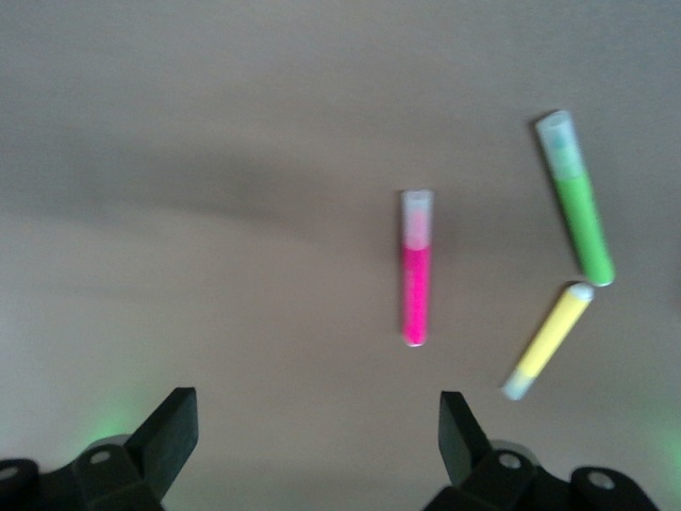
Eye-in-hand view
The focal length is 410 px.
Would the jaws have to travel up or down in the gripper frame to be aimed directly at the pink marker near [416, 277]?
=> Up.
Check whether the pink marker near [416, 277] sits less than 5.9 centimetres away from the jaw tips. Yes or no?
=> No.
